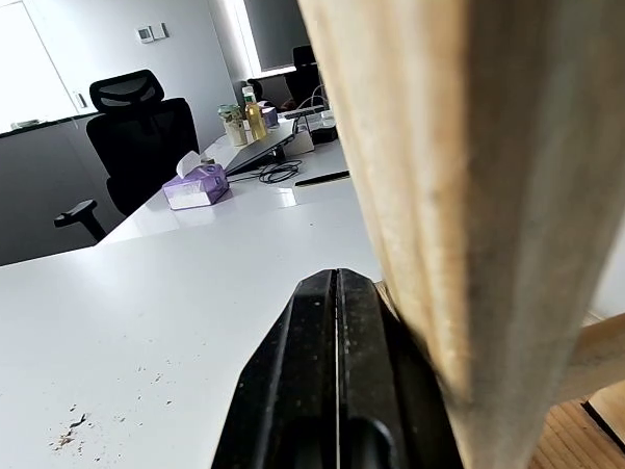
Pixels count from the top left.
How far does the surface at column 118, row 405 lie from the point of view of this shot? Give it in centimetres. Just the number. 27.4
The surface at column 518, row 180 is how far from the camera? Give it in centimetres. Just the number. 5.2
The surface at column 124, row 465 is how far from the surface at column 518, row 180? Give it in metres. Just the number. 0.300
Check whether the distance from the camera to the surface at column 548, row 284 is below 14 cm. Yes.
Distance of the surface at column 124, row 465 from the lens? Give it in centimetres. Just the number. 22.4
